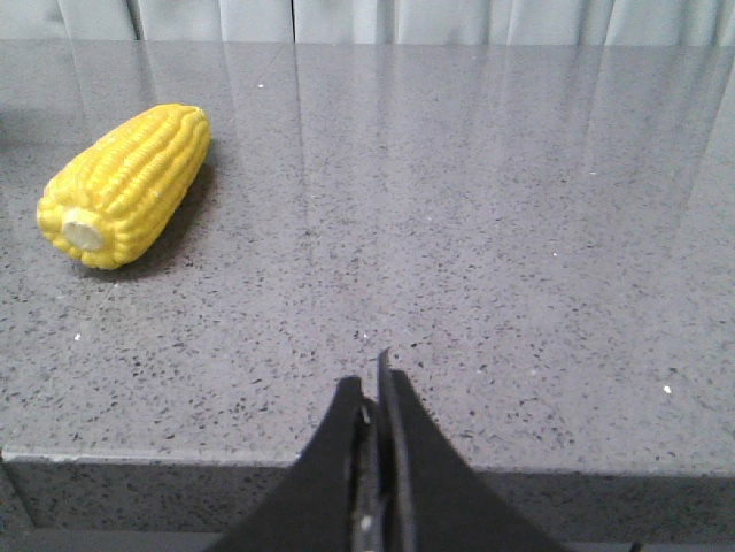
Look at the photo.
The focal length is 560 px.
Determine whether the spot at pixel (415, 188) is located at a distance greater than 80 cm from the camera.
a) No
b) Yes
a)
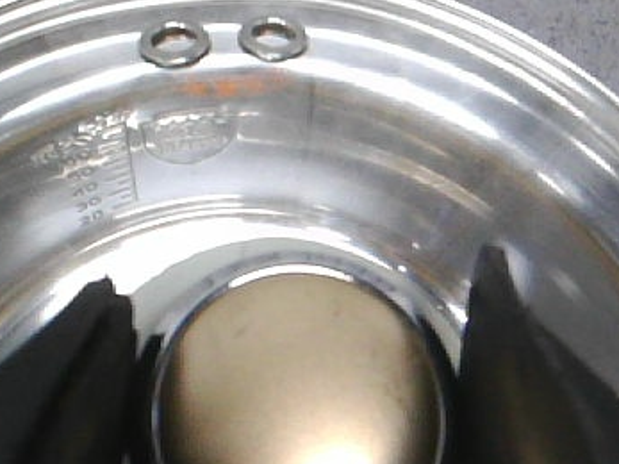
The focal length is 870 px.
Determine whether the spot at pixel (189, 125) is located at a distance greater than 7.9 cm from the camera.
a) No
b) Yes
b)
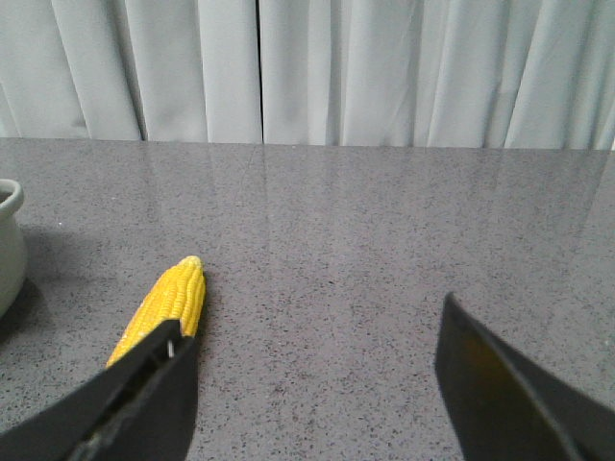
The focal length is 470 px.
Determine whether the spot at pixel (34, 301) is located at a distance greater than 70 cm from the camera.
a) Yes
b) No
b)
